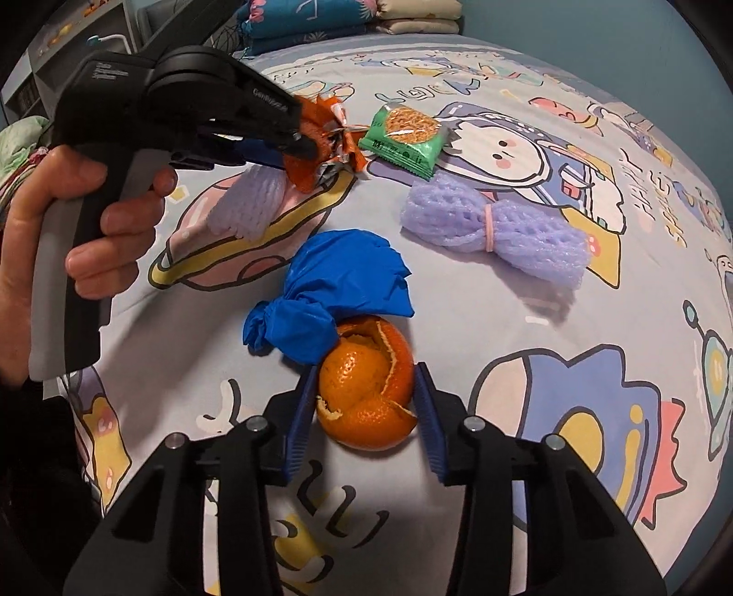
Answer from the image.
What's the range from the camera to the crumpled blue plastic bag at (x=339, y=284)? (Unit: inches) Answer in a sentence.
The range from the camera to the crumpled blue plastic bag at (x=339, y=284) is 5.1 in.
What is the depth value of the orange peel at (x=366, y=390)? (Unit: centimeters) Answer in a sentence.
The orange peel at (x=366, y=390) sits 10.9 cm from the camera.
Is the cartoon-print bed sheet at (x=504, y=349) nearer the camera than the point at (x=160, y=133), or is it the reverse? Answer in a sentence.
Between the cartoon-print bed sheet at (x=504, y=349) and the point at (x=160, y=133), the one that comes first in depth is the point at (x=160, y=133).
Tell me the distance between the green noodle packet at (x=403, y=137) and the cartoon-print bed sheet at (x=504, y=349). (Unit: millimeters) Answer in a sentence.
The straight-line distance between the green noodle packet at (x=403, y=137) and the cartoon-print bed sheet at (x=504, y=349) is 190 mm.
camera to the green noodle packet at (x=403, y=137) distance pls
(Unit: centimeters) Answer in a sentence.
The distance from the camera to the green noodle packet at (x=403, y=137) is 21.7 cm.
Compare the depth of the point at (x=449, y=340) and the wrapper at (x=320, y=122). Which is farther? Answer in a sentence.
Between the point at (x=449, y=340) and the wrapper at (x=320, y=122), the one lying at greater depth is the wrapper at (x=320, y=122).
